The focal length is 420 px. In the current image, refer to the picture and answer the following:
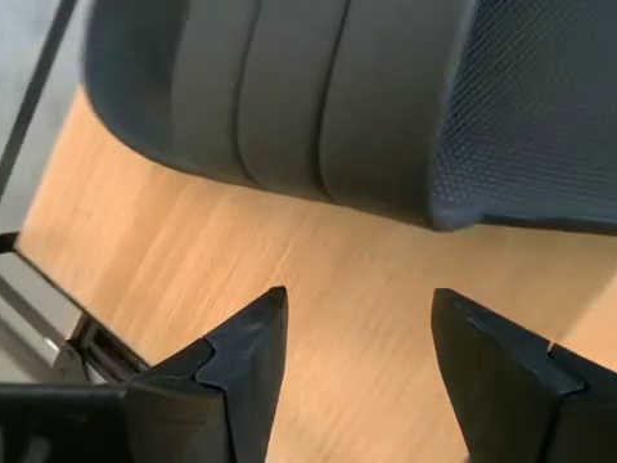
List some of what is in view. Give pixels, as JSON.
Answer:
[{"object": "slanted slide", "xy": [414, 104]}]

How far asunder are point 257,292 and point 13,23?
1.58 metres

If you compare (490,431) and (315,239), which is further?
(315,239)

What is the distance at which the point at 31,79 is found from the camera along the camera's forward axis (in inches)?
53.13

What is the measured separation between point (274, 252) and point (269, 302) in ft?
0.66

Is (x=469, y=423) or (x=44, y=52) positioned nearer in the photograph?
(x=469, y=423)

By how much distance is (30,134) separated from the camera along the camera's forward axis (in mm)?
1368

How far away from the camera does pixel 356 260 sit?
278 millimetres

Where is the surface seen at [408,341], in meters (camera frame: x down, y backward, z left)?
(0.072, -0.270, -0.065)

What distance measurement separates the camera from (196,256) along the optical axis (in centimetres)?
31.5

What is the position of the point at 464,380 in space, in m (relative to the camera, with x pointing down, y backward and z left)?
(0.029, -0.080, -0.030)

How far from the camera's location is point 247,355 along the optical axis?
0.224 feet

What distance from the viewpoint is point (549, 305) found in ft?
0.80

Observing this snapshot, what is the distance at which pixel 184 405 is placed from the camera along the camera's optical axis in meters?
0.04

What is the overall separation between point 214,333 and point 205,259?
242 mm

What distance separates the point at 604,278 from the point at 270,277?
0.21 m

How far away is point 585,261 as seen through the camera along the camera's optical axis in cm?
23.7

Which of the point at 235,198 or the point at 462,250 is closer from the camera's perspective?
the point at 462,250
